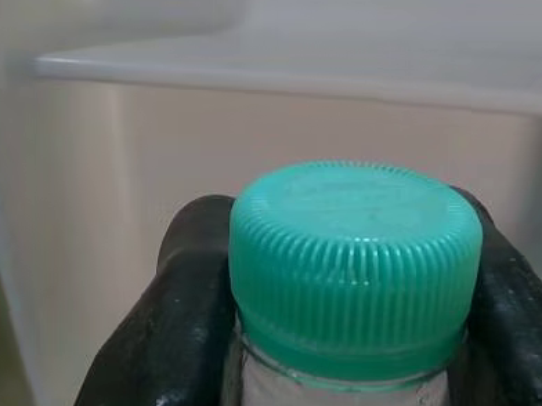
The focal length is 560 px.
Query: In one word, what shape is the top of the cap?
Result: Round
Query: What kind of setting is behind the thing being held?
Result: A pale interior with a shelf
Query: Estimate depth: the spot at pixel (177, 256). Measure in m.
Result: Approximately 0.073 m.
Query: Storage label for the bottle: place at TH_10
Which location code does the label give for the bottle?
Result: The label says the bottle should go to TH_10.
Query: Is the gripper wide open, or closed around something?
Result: Closed around a bottle
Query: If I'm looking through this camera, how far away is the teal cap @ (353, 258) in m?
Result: Approximately 0.058 m.
